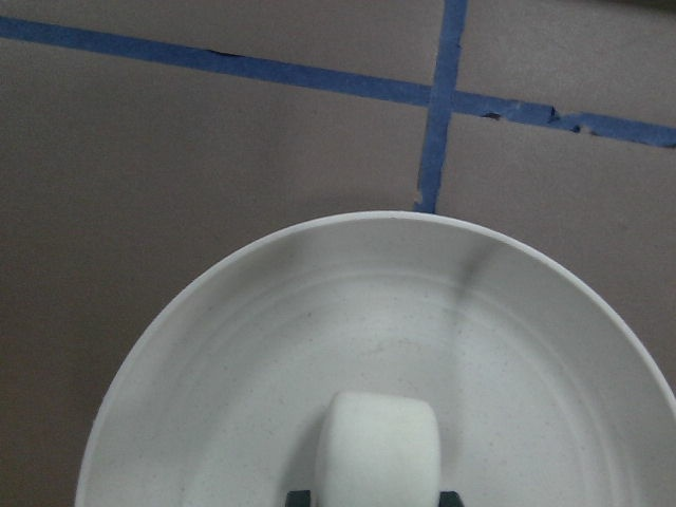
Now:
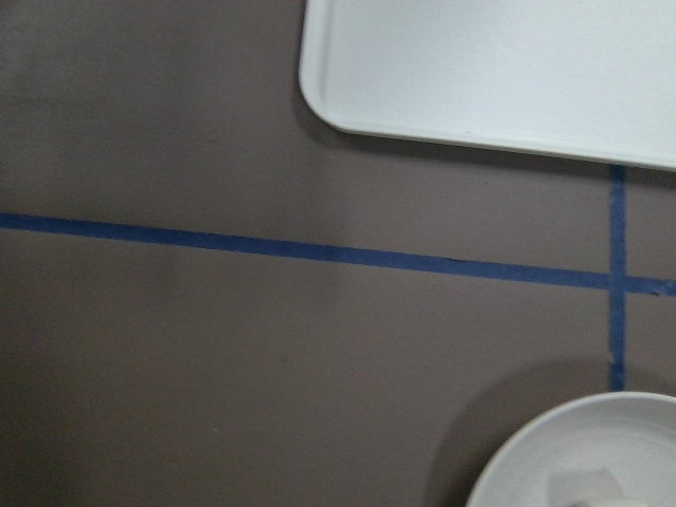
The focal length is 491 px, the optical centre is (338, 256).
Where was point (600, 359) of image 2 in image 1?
[403, 197]
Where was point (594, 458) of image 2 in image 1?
[372, 334]
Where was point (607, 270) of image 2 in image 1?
[430, 82]
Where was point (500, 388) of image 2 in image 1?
[252, 226]
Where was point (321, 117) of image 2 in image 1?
out of view
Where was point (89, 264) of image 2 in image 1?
out of view
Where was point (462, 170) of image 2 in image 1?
out of view
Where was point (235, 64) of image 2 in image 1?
out of view
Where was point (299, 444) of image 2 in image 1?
out of view
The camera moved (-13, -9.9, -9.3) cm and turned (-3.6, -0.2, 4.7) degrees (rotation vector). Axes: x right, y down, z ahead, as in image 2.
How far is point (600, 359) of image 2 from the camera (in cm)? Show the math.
Match in image 1: (403, 197)
Lens distortion: small
With the camera's turn undone = (403, 197) rotated by (3.6, 0.2, -4.7) degrees = (399, 160)
Parallax in x = 399 − 600 = -201 px
Pixels from centre = 399 − 338 = 61 px
Depth = (focal length × move right − pixels from centre × move ahead) / parallax = (491 × (-13) − 61 × (-9.3)) / (-201) = (-6383 − (-567.3)) / (-201) = -5815.7 / (-201) = 28.9 cm
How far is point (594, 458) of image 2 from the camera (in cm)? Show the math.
Match in image 1: (372, 334)
Lens distortion: small
With the camera's turn undone = (372, 334) rotated by (3.6, 0.2, -4.7) degrees = (378, 300)
Parallax in x = 378 − 594 = -216 px
Pixels from centre = 378 − 338 = 40 px
Depth = (focal length × move right − pixels from centre × move ahead) / parallax = (491 × (-13) − 40 × (-9.3)) / (-216) = (-6383 − (-372)) / (-216) = -6011 / (-216) = 27.8 cm
